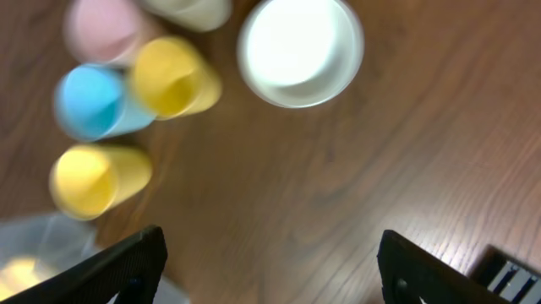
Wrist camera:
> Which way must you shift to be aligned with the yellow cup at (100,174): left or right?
left
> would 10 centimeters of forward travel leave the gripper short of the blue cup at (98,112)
yes
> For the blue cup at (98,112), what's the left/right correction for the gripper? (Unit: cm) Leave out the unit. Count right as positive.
-19.5
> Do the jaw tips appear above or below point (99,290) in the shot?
above
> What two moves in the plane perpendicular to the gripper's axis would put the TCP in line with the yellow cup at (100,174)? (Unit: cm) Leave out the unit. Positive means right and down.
(-21.1, 9.7)
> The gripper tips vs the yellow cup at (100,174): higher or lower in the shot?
lower
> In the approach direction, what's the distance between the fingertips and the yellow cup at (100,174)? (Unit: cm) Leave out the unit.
22.4
